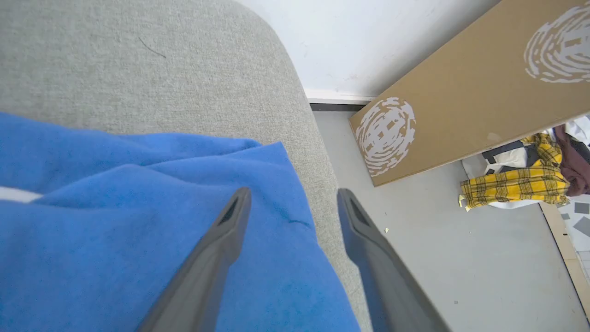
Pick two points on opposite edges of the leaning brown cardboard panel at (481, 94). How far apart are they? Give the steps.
True size ≈ 24.7 cm
Endpoints: (459, 33), (500, 145)
Size in the image = √((500 − 459)² + (145 − 33)²) = 119 px
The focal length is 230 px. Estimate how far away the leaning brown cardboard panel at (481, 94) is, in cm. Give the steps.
Depth = focal length × true size / size in the image = 230 × 24.7 / 119 = 47.7 cm
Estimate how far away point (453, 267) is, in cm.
80.6
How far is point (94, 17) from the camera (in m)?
0.134
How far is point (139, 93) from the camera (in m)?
0.129
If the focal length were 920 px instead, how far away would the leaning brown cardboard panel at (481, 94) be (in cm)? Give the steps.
Depth = focal length × true size / size in the image = 920 × 24.7 / 119 = 191.0 cm
